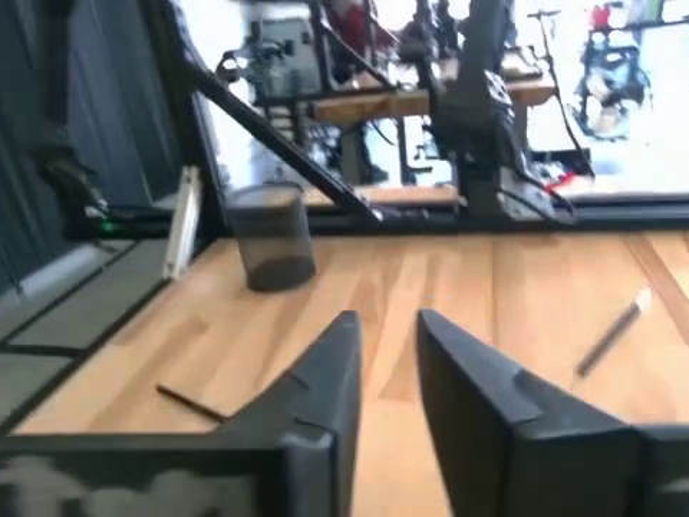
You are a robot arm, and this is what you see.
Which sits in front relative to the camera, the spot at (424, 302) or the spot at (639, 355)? spot at (639, 355)
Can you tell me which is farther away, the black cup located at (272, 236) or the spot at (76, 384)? black cup located at (272, 236)
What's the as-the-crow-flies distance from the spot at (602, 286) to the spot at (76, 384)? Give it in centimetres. 49.5
